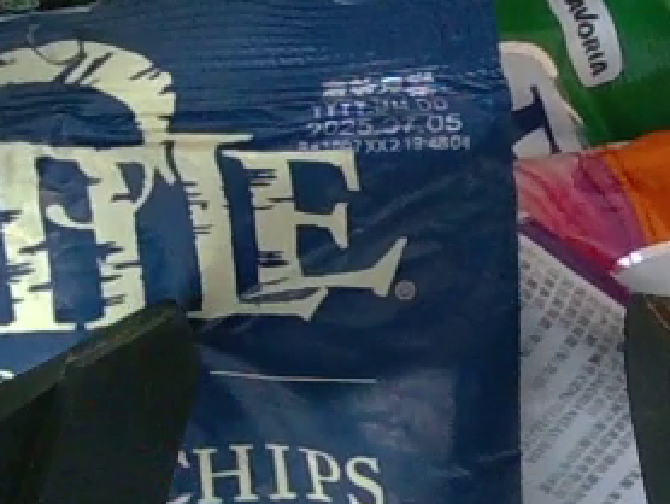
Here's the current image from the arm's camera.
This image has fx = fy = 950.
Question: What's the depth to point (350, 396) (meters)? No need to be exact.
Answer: 0.14 m

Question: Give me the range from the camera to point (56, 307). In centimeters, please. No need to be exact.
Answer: 14 cm

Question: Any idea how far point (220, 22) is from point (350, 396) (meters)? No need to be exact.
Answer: 0.06 m

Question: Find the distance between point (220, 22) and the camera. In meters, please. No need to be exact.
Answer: 0.13 m

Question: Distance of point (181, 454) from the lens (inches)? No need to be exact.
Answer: 6 in

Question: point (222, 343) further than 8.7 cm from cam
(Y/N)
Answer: Y

